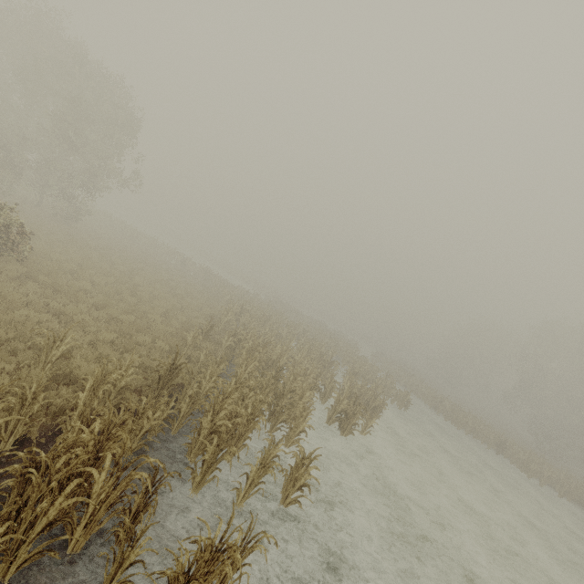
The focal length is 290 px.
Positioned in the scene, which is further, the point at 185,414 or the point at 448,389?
the point at 448,389

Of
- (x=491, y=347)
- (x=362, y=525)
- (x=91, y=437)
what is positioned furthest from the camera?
(x=491, y=347)

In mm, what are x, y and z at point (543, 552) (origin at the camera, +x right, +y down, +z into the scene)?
(10984, 11382, 12758)

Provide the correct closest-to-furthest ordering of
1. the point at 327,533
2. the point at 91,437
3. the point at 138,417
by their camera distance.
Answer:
the point at 91,437 → the point at 138,417 → the point at 327,533

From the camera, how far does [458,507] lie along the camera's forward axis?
1270 cm

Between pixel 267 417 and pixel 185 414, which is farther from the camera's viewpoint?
pixel 267 417

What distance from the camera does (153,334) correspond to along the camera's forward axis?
11.8m

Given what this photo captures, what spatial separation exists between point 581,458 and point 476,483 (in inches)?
1285

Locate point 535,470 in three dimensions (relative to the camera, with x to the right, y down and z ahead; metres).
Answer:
(19.31, 14.17, 23.19)

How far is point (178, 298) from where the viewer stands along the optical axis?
1873 centimetres

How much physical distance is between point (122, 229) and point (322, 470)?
33.9 meters

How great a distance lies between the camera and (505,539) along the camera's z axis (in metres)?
12.1

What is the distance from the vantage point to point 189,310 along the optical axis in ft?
58.8

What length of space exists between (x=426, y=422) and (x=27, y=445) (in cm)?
2600

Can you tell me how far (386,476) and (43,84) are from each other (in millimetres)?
32720

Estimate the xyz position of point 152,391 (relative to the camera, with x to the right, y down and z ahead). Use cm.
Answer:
(-368, 262, 773)

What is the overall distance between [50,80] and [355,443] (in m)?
31.1

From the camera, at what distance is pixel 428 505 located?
456 inches

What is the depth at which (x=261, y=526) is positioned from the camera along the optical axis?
6516 millimetres

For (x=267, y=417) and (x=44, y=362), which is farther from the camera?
(x=267, y=417)
